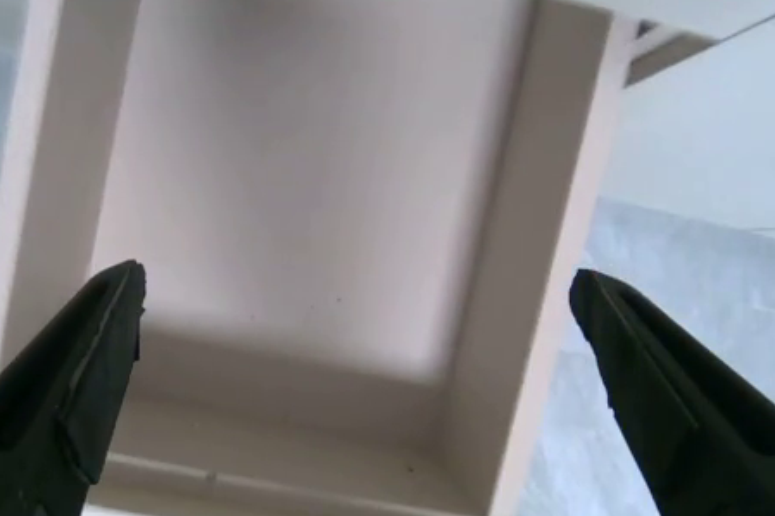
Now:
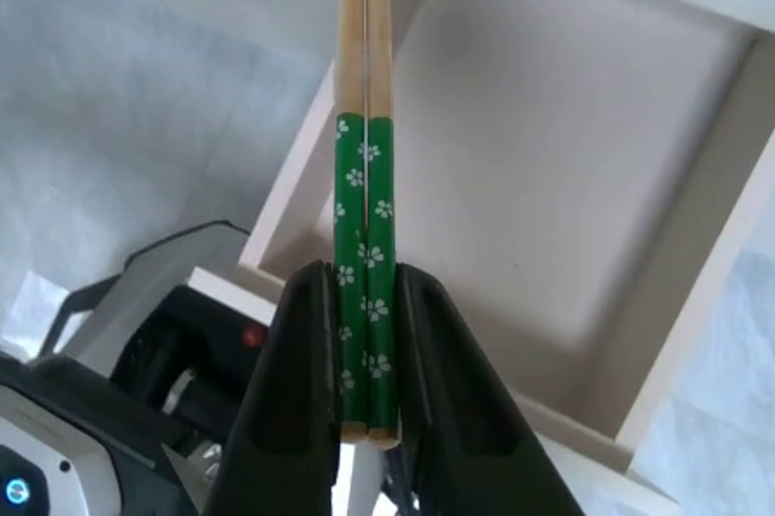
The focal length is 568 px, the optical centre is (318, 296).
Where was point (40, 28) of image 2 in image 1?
out of view
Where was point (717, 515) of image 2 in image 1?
[590, 448]
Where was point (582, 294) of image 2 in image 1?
[419, 314]
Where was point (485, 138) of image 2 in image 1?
[267, 152]
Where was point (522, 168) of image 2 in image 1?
[319, 180]
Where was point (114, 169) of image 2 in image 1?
out of view
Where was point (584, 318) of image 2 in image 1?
[427, 341]
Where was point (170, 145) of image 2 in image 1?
out of view
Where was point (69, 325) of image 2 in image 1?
out of view
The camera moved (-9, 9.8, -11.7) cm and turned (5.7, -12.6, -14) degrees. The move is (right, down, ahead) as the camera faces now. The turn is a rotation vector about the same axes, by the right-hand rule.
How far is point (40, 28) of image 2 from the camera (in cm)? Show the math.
In image 1: out of view, so can't triangulate
Depth by eye ≈ 107.4 cm
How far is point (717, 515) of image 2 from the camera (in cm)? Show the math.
In image 1: (590, 448)
Lens distortion: small
With the camera's turn undone = (590, 448) rotated by (-5.7, 12.6, 14) degrees = (715, 627)
Parallax in y = 627 − 515 = 112 px
Pixels from centre = 627 − 296 = 331 px
Depth = (focal length × move down − pixels from centre × move ahead) ÷ parallax = (568 × 9.8 − 331 × (-11.7)) ÷ 112 = (5566.4 − (-3872.7)) ÷ 112 = 9439.1 ÷ 112 = 84.3 cm
